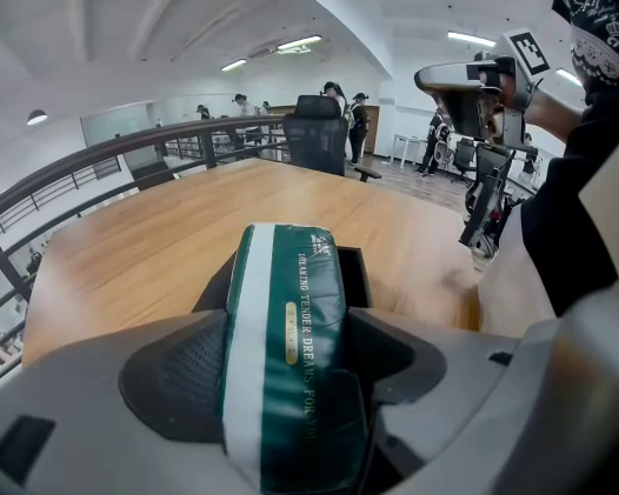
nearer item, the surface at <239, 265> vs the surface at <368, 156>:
The surface at <239, 265>
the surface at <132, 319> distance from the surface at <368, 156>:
553 cm
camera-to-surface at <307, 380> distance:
7 cm
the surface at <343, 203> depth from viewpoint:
51 cm
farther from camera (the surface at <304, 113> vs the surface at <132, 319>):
The surface at <304, 113>
